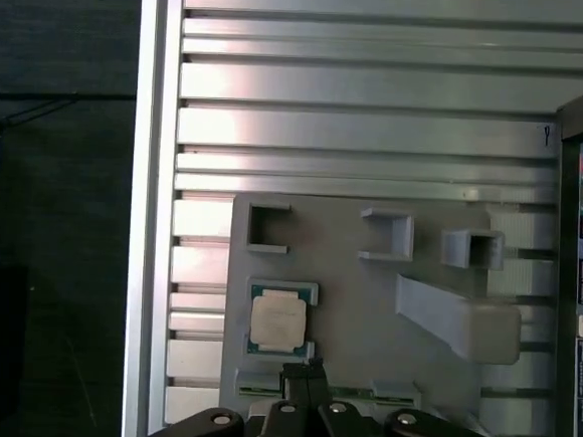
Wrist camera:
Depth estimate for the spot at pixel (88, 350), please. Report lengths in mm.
Approximately 1159 millimeters.
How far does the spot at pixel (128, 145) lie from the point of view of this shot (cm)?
It's roughly 119.6 centimeters from the lens.
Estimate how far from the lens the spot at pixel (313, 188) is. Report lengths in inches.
Somewhere near 13.6 inches.
